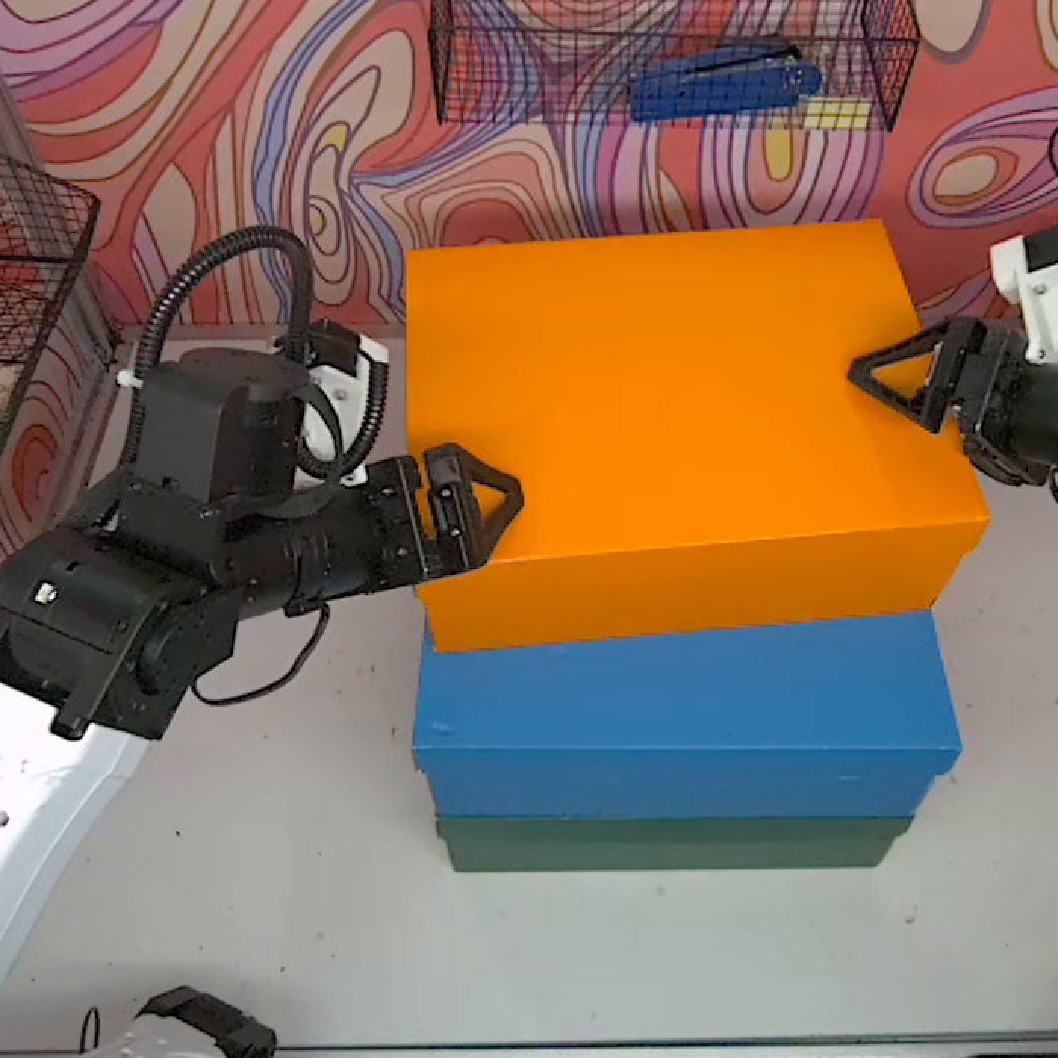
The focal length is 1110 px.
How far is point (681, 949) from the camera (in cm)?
82.2
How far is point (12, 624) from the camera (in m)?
0.429
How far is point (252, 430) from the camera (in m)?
0.475
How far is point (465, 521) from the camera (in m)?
0.570
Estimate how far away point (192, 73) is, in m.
1.028
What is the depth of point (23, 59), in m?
1.008
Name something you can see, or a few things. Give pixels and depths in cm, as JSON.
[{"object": "green shoebox", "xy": [476, 842], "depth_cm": 80.3}, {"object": "blue stapler in basket", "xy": [784, 77], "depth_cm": 87.9}]
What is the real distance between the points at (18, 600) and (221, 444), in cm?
9.7
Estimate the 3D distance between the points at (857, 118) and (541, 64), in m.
0.317
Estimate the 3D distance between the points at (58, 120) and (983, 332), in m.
0.873
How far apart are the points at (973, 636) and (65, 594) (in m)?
0.812
